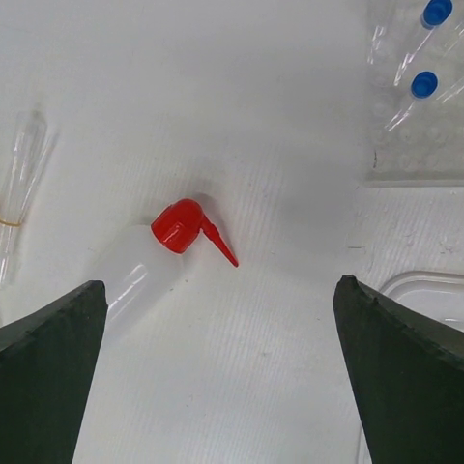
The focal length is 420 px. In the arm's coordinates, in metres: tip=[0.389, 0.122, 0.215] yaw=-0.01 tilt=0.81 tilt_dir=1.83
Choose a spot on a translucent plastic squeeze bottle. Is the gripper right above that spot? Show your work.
Translucent plastic squeeze bottle: pixel (139, 270)
Where the gripper would land: (290, 232)
Offset right in the image ≈ -0.109 m
Offset up in the image ≈ -0.026 m
Image right, in the arm's axes = (cos(yaw), sin(yaw)) = (cos(-0.01), sin(-0.01)) = (1.000, -0.010)
Image up, in the arm's axes = (-sin(yaw), cos(yaw)) = (0.010, 1.000)
Move = offset right × image right + offset up × image up = -0.109 × (1.000, -0.010) + (-0.026) × (0.010, 1.000) = (-0.109, -0.025) m
New position = tip + move = (0.389, 0.122) + (-0.109, -0.025) = (0.280, 0.097) m
Length of the move = √((-0.109)² + (-0.025)²) = 0.112 m
Lined up (within 0.02 m)? 0.112 ≥ 0.02, so no
